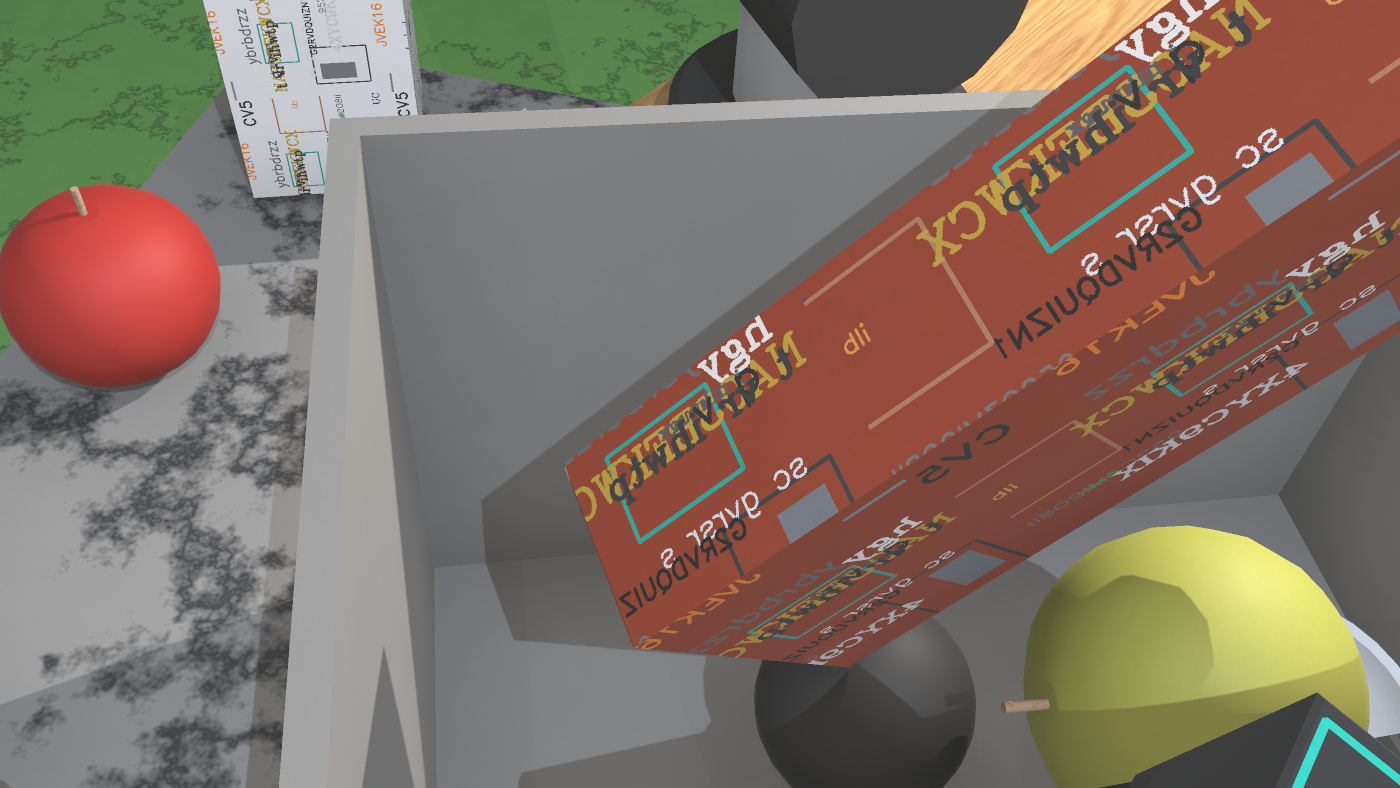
what's the real distance the spot at <1042, 571> to the ball at <870, 715>
Answer in a sentence. Answer: Measured point to point, the spot at <1042, 571> and the ball at <870, 715> are 135 millimeters apart.
Quick one: how much further out is the spot at <1042, 571> than the ball at <870, 715>? Answer in a sentence. Answer: The camera's distance to the spot at <1042, 571> is greater than its distance to the ball at <870, 715> by 113 millimeters.
Tell me which of the spot at <1176, 325> and the spot at <1220, 537> is more distant from the lens. Answer in a sentence. Answer: In terms of distance to the camera, between the spot at <1176, 325> and the spot at <1220, 537> the larger belongs to the spot at <1220, 537>.
What's the distance from my viewpoint to the spot at <498, 301>? Answer in a sentence. Answer: By my estimate, the spot at <498, 301> is 329 millimeters from the camera.
